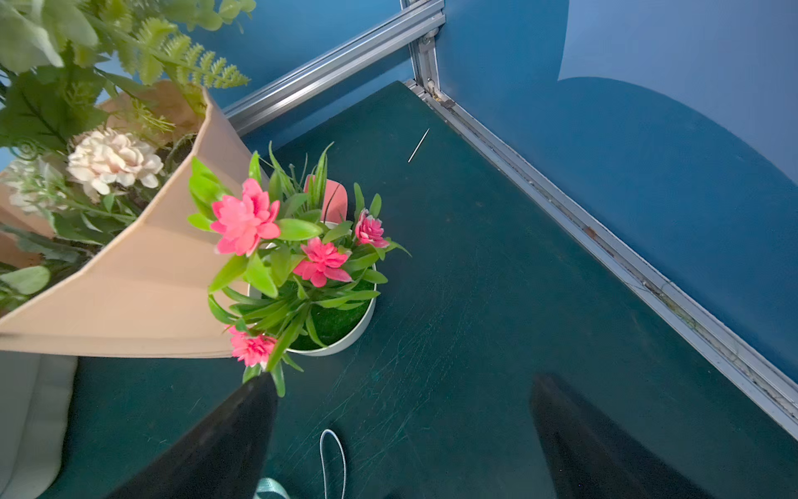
the ribbed peach flower pot @ [129, 307] forward separation from fingertips along the gripper's pointing direction ... 7.0cm
lateral correction for the ribbed peach flower pot @ [129, 307] ... 16.5cm left
